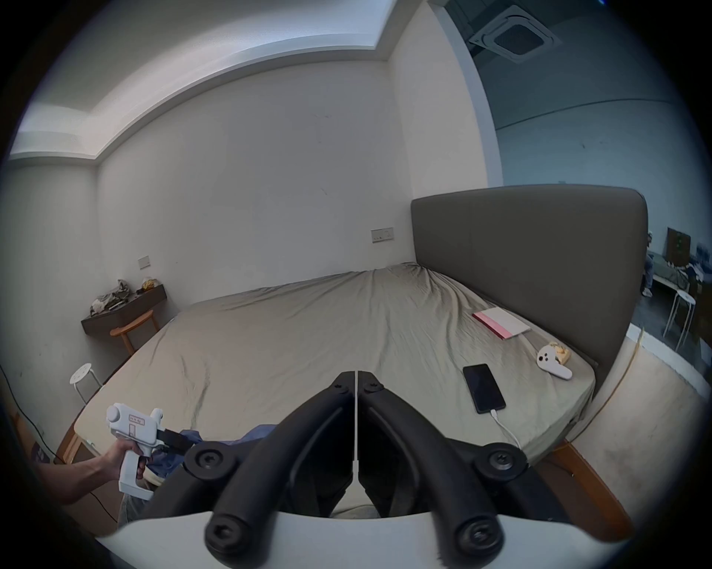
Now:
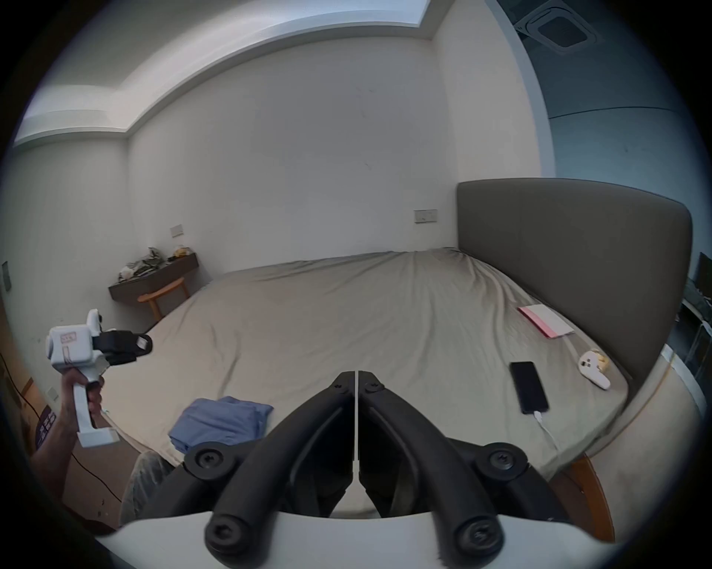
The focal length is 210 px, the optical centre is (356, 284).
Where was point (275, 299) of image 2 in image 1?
[240, 327]
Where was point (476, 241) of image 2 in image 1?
[431, 254]
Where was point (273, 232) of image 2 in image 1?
[236, 261]
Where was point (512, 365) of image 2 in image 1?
[465, 369]
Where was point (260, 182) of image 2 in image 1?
[221, 211]
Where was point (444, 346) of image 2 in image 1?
[398, 359]
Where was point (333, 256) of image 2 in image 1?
[295, 281]
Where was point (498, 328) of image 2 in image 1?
[452, 335]
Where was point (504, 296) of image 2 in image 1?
[458, 304]
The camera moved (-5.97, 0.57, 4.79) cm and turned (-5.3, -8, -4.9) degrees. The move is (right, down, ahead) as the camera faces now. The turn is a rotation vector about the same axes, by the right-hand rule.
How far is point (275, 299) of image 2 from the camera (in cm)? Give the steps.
Match in image 1: (240, 327)
Lens distortion: too large to triangulate
Depth ≈ 100.3 cm
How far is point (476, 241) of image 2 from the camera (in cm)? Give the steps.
Match in image 1: (431, 254)
Lens distortion: too large to triangulate
Depth ≈ 117.3 cm
